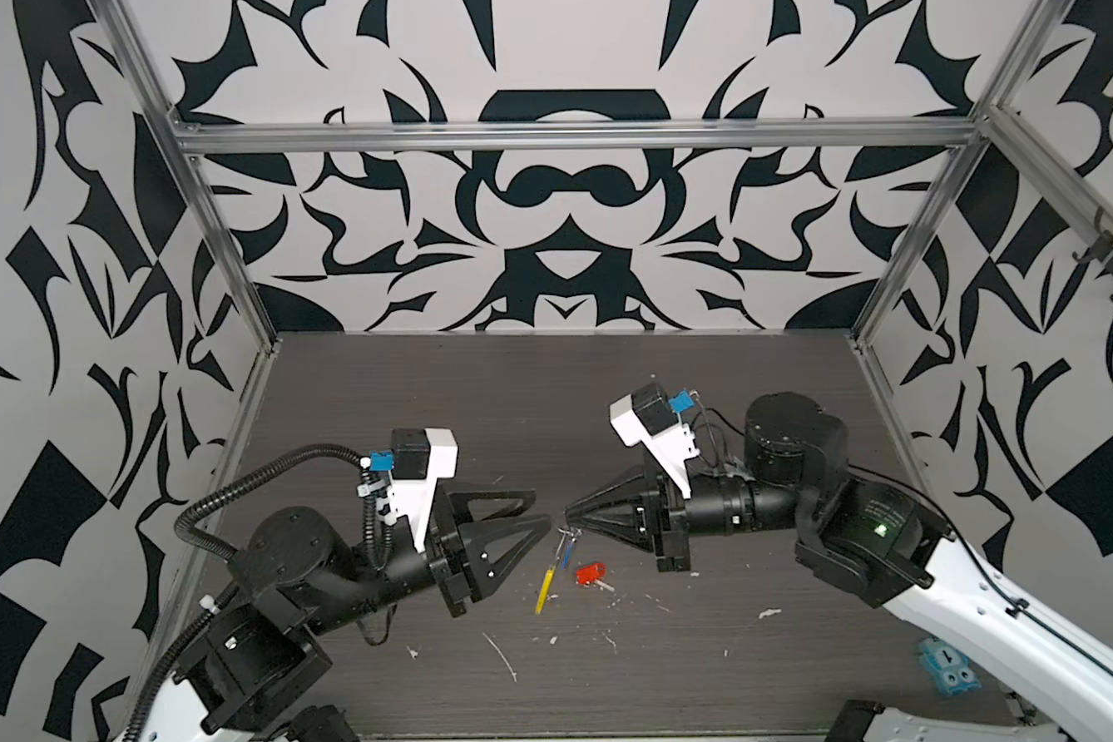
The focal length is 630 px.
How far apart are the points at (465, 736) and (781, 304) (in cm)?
93.4
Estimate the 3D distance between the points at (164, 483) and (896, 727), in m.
0.997
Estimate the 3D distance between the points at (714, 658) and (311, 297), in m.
0.939
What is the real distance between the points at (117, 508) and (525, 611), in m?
0.574
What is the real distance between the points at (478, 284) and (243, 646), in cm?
82.2
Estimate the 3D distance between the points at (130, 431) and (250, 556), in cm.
58.5
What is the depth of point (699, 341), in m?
1.252
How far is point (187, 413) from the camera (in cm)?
100.9
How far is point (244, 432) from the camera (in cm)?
113.5
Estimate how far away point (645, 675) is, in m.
0.845
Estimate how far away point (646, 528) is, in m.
0.535
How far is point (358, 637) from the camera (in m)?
0.537
